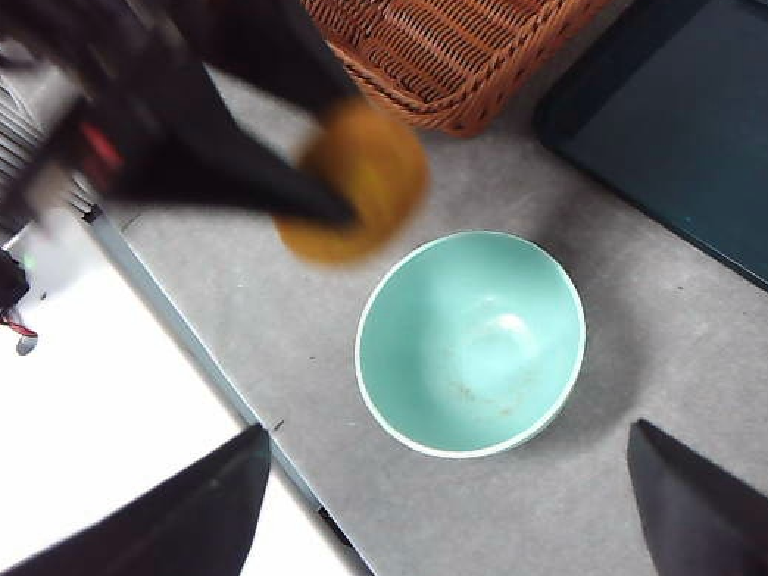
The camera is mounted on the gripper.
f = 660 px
Q: which one's farther from the fingertips, the basket @ (439, 24) or the tray @ (746, 140)?
A: The basket.
Q: Tell me which is farther from the gripper's fingertips, the golden oval fruit or the bowl @ (468, 344).
A: The bowl.
